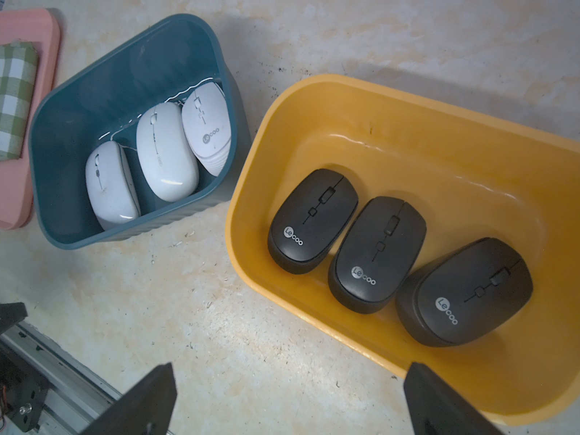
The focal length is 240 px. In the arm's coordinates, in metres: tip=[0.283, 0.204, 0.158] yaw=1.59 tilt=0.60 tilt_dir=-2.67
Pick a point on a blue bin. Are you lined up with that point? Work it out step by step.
Blue bin: pixel (172, 56)
Spot straight below the gripper: (333, 299)
Offset right in the picture ≈ -0.158 m
Offset up in the picture ≈ 0.219 m
Picture right, in the arm's axes = (cos(yaw), sin(yaw)) = (cos(1.59), sin(1.59)) = (-0.019, 1.000)
Picture up, in the arm's axes = (-sin(yaw), cos(yaw)) = (-1.000, -0.019)
Move = offset right × picture right + offset up × picture up = -0.158 × (-0.019, 1.000) + 0.219 × (-1.000, -0.019) = (-0.216, -0.162) m
New position = tip + move = (0.283, 0.204) + (-0.216, -0.162) = (0.067, 0.042) m
Distance to move = √((-0.216)² + (-0.162)²) = 0.270 m
Lined up (within 0.02 m)? 0.270 ≥ 0.02, so no
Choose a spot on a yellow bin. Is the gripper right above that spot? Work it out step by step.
Yellow bin: pixel (491, 177)
Spot straight below the gripper: (333, 299)
Offset right in the picture ≈ 0.123 m
Offset up in the picture ≈ 0.095 m
Picture right, in the arm's axes = (cos(yaw), sin(yaw)) = (cos(1.59), sin(1.59)) = (-0.019, 1.000)
Picture up, in the arm's axes = (-sin(yaw), cos(yaw)) = (-1.000, -0.019)
Move = offset right × picture right + offset up × picture up = 0.123 × (-0.019, 1.000) + 0.095 × (-1.000, -0.019) = (-0.097, 0.121) m
New position = tip + move = (0.283, 0.204) + (-0.097, 0.121) = (0.186, 0.325) m
Distance to move = √((-0.097)² + 0.121²) = 0.155 m
Lined up (within 0.02 m)? 0.155 ≥ 0.02, so no
